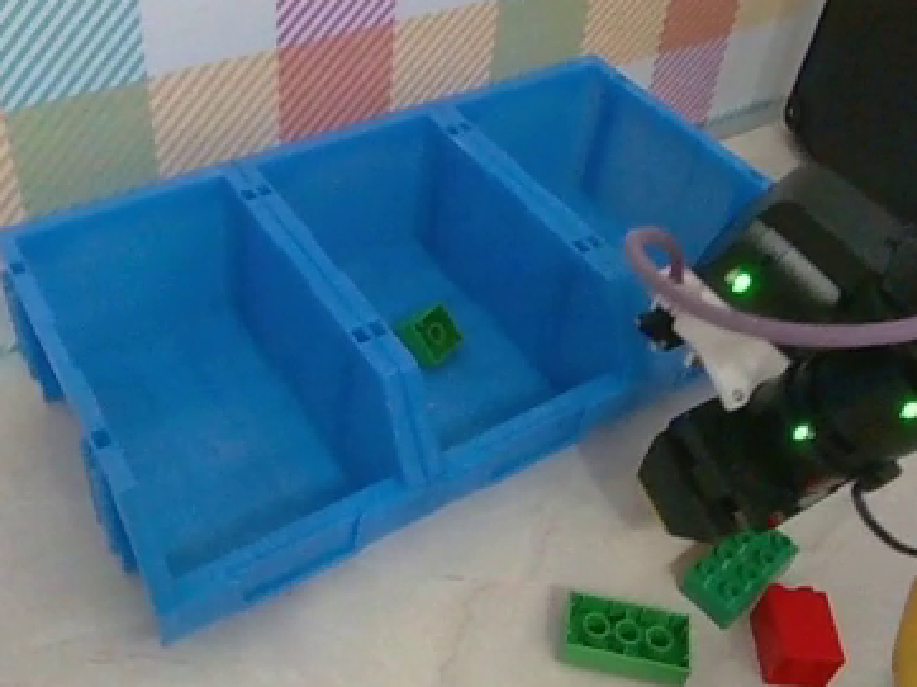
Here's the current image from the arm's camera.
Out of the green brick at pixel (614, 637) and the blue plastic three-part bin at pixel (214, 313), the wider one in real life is the blue plastic three-part bin.
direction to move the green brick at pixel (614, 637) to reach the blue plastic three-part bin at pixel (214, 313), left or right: left
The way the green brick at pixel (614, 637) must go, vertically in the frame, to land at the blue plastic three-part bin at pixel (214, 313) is up.
